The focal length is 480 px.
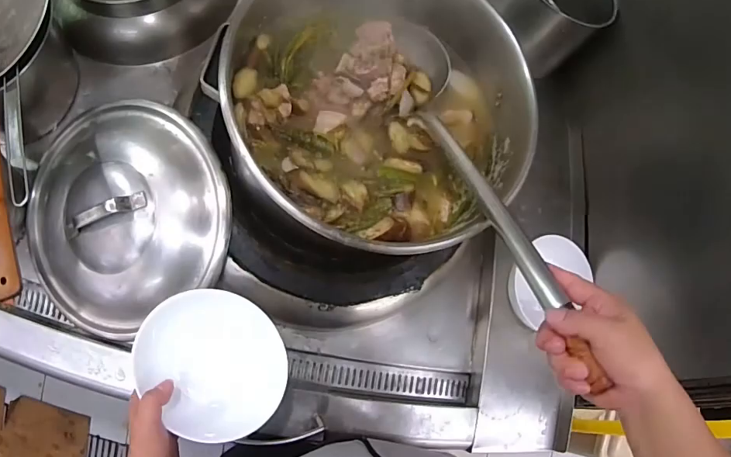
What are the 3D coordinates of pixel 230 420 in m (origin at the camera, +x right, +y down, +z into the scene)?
(-0.153, 0.227, 0.510)

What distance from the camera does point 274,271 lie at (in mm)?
673

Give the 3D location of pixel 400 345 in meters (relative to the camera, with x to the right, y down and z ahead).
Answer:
(0.063, 0.207, 0.829)

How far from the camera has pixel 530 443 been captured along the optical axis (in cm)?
78.8

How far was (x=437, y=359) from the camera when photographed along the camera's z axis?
0.838 meters

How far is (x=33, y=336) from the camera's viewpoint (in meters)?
0.603

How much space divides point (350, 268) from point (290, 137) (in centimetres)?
24.4

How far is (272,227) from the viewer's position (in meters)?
0.707

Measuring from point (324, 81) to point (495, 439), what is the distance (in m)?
0.656

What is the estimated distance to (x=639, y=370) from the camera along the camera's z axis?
1.108ft

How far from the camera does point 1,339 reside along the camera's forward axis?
23.20 inches

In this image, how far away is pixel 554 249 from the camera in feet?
2.606

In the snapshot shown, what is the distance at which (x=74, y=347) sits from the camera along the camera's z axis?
2.020ft

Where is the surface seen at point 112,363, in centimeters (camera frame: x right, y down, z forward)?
(-37.2, 21.1, 62.2)

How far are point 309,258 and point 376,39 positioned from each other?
32.2cm
